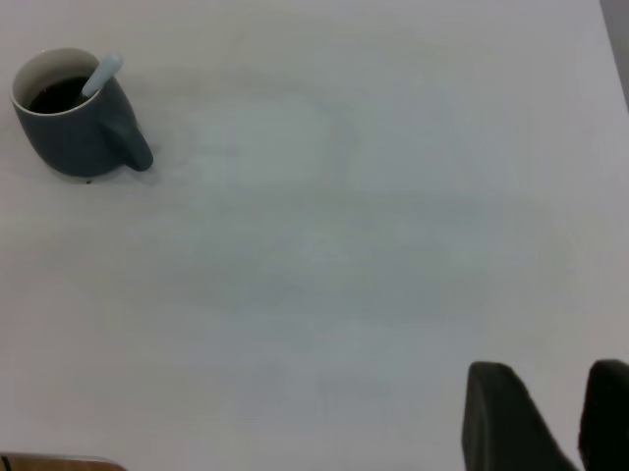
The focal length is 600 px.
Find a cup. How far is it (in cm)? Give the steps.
Position in the image: (74, 138)
Endpoints: (30, 143), (125, 95)
Size in the image = sqrt((125 - 30)^2 + (143 - 95)^2) = 106 px
Actual size ≈ 9.1 cm
Distance = focal length * actual size / size in the image = 600 * 9.1 / 106 = 51.5 cm
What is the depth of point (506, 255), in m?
0.536
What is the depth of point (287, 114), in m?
0.609
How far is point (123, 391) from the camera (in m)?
0.468
